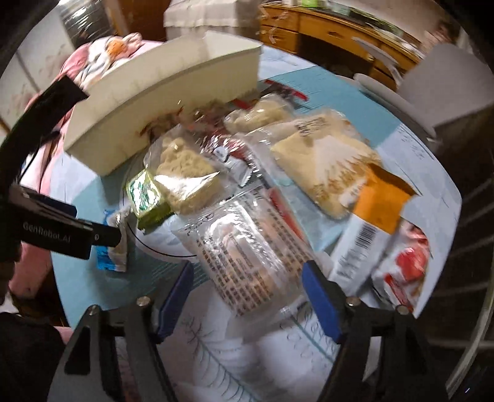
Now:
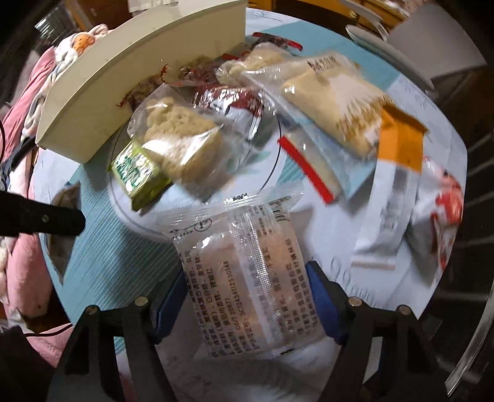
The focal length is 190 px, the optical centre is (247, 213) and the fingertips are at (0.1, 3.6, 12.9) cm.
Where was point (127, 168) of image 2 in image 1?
[139, 193]
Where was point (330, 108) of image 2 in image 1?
[309, 171]
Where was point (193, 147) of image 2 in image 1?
[193, 187]
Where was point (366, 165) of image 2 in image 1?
[339, 223]
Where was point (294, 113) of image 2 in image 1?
[276, 175]
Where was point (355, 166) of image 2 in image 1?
[330, 223]
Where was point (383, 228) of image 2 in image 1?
[340, 275]
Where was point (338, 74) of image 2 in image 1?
[325, 135]
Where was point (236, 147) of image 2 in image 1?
[230, 190]
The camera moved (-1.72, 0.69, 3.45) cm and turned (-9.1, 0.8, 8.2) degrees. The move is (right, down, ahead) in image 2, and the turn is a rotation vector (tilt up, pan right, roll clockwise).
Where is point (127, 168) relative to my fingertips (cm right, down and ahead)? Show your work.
Same point in image 1: (139, 193)
Lens distortion: too large to triangulate
Depth ≈ 14.4 cm
Right of the camera ≈ -10.9 cm
Down from the camera ≈ -4.0 cm
Offset = (right, down, depth) − fingertips = (-10.9, -4.0, 14.4) − (0.1, 3.6, 12.9) = (-11.0, -7.6, 1.5) cm
Between the fingers? no
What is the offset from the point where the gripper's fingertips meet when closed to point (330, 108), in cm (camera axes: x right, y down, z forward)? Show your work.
Same point in image 1: (309, 171)
Lens distortion: too large to triangulate
Depth ≈ 12.1 cm
Right of the camera ≈ 6.4 cm
Down from the camera ≈ -8.2 cm
Offset = (right, down, depth) − fingertips = (6.4, -8.2, 12.1) − (0.1, 3.6, 12.9) = (6.3, -11.8, -0.8) cm
Between the fingers? no
